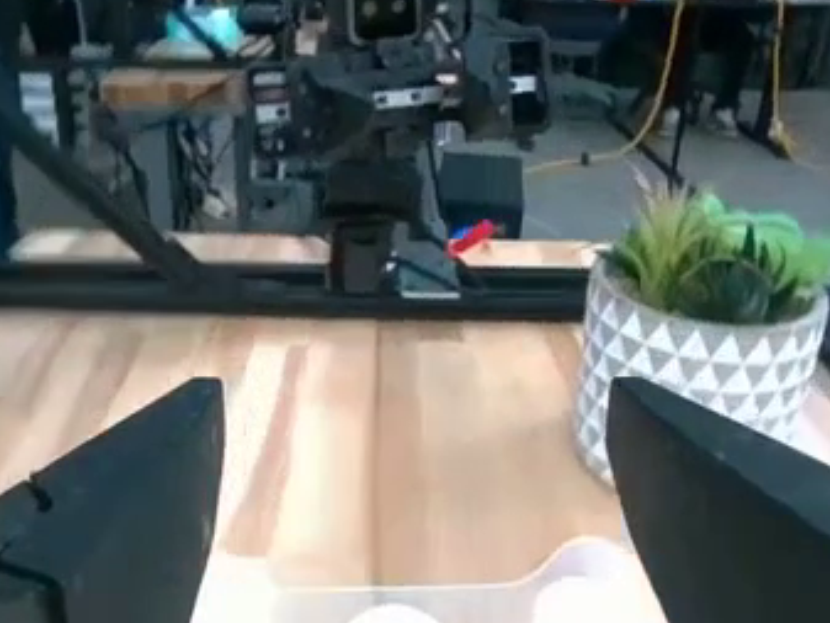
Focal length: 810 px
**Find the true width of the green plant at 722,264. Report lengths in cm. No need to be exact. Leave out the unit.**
6

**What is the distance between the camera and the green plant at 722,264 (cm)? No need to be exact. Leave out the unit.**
42

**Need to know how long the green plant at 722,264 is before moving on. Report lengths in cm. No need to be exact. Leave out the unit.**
11

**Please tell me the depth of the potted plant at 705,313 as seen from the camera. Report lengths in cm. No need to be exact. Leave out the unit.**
43

